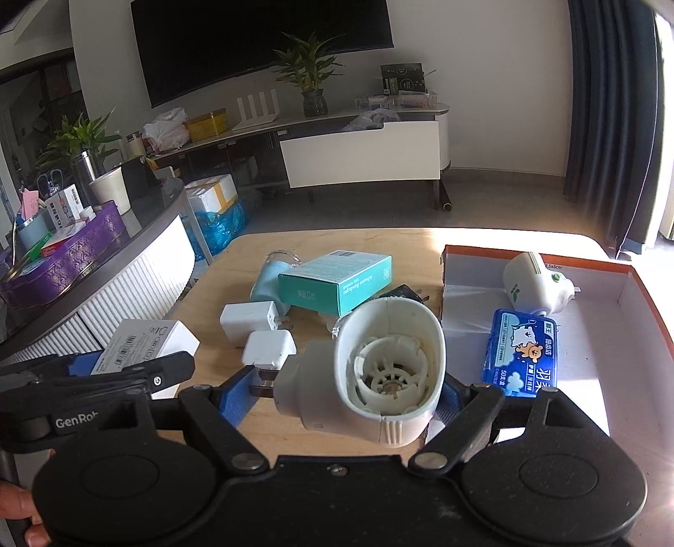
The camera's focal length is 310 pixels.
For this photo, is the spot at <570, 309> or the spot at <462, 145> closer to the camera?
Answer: The spot at <570, 309>.
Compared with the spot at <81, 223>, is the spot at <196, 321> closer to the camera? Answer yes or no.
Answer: Yes.
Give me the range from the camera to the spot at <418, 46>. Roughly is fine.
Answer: 105cm.
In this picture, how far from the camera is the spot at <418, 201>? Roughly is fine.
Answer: 135cm.
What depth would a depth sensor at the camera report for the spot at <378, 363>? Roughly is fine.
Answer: 11cm.
